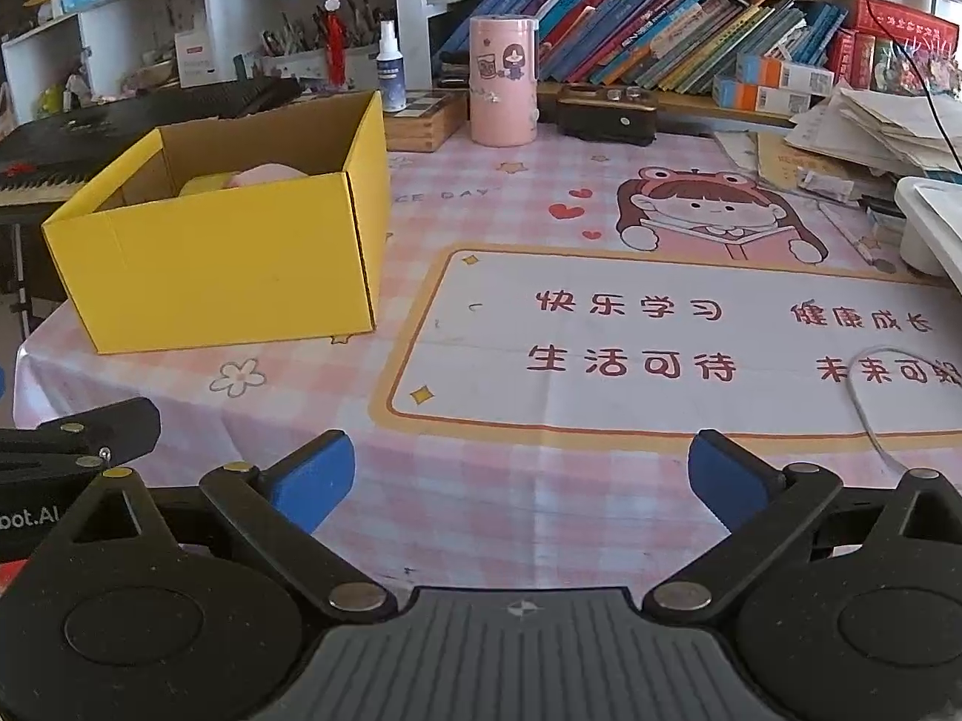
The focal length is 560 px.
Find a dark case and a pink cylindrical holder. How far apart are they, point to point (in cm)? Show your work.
Dark case: pixel (608, 110), depth ~ 66.9 cm
Pink cylindrical holder: pixel (504, 81), depth ~ 62.5 cm
Difference in the image plane ~ 13.2 cm
Depth difference = 66.9 - 62.5 = 4.4 cm
Distance = sqrt(difference in the image plane**2 + depth difference**2) = sqrt(13.2**2 + 4.4**2) = 13.9 cm
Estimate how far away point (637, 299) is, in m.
0.40
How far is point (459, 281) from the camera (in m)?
0.42
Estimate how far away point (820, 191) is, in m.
0.57
